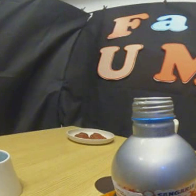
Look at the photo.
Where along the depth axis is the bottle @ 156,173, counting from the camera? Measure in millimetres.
Estimated at 85 millimetres.
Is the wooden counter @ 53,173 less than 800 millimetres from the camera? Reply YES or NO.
YES.
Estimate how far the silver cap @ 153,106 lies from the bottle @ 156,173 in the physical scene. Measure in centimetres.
Around 4.6 centimetres.
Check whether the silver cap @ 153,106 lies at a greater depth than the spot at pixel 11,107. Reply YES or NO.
NO.
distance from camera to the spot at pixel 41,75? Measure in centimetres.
I'd say 105.1 centimetres.
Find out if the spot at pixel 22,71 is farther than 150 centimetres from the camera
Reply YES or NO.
NO.
